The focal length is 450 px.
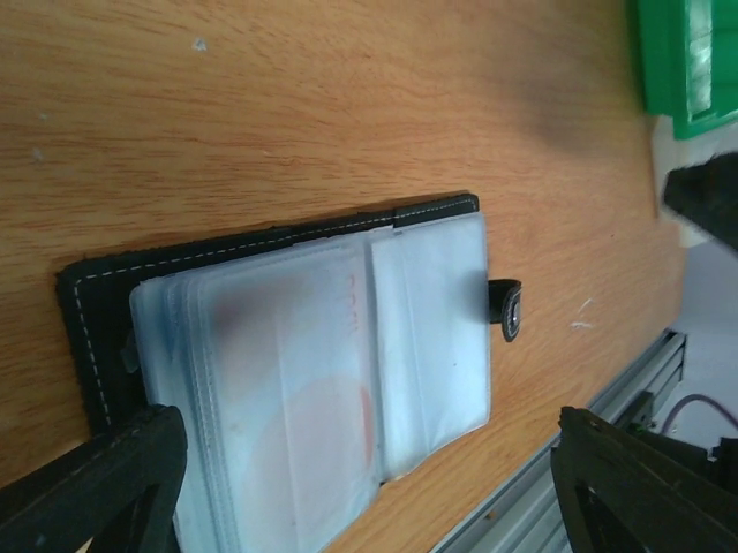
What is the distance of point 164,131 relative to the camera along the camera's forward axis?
0.103m

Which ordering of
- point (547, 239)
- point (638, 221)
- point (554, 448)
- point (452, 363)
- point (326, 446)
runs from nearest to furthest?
point (326, 446), point (452, 363), point (547, 239), point (554, 448), point (638, 221)

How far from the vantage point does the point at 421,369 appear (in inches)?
6.67

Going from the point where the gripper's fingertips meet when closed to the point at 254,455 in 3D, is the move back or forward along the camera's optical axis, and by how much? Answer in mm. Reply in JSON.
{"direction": "forward", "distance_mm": 19}

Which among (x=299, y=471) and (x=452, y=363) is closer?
(x=299, y=471)

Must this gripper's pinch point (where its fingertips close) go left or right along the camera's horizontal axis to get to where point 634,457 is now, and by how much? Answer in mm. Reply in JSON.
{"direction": "right", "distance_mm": 43}

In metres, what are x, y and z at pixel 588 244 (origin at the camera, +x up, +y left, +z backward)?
(0.020, -0.155, -0.312)

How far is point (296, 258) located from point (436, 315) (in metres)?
0.070

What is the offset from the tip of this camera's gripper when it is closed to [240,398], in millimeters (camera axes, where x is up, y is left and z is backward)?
(3, 31, -15)

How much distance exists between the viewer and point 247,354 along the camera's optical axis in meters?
0.110

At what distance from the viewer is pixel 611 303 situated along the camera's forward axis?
0.367m

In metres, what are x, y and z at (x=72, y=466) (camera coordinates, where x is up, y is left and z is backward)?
(-0.030, 0.045, -0.069)

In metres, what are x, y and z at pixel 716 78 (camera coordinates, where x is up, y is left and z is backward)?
(0.156, -0.282, -0.359)

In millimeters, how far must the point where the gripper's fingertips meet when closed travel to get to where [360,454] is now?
59

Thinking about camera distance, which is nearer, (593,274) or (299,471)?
(299,471)

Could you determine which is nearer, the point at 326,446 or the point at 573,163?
the point at 326,446

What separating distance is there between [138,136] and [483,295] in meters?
0.139

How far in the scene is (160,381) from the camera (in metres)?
0.100

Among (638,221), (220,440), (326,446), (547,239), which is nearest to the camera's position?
(220,440)

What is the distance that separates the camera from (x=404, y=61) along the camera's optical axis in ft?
0.513

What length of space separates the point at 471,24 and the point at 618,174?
0.219 meters

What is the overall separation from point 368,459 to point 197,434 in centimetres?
6.7

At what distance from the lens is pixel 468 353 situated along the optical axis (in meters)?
0.186

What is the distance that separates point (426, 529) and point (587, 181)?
0.760 ft

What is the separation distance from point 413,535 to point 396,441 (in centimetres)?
6.4

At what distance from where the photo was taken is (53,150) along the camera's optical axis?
0.290 ft

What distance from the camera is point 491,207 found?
21.1 cm
